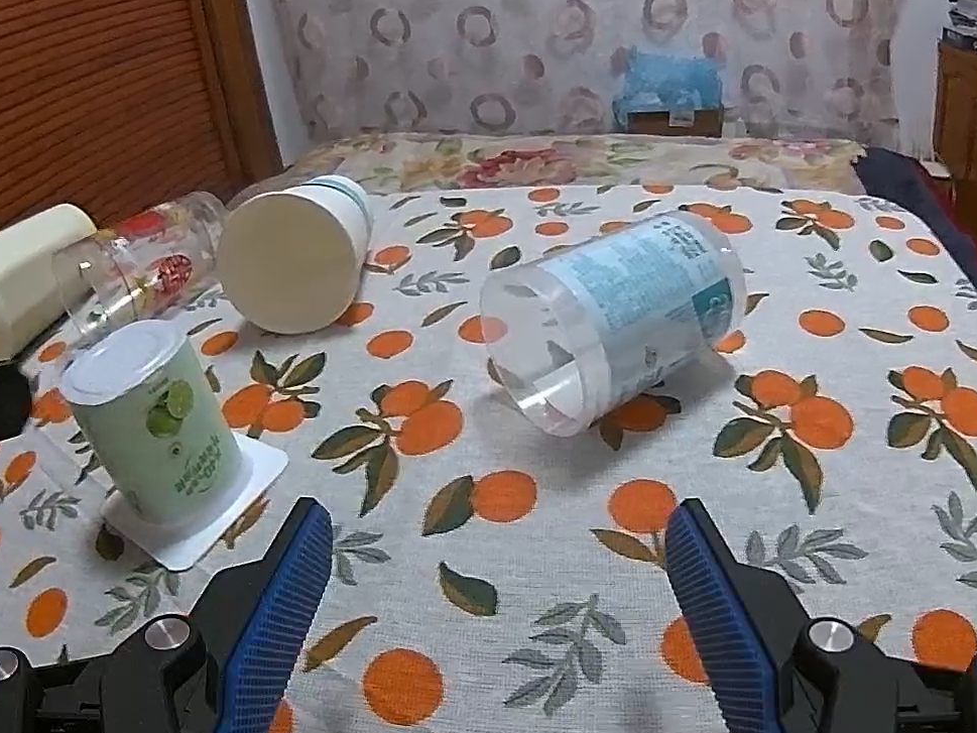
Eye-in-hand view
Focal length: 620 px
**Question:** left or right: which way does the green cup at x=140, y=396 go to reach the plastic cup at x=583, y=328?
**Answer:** right

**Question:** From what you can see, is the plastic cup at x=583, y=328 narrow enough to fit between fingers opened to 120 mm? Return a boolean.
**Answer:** true

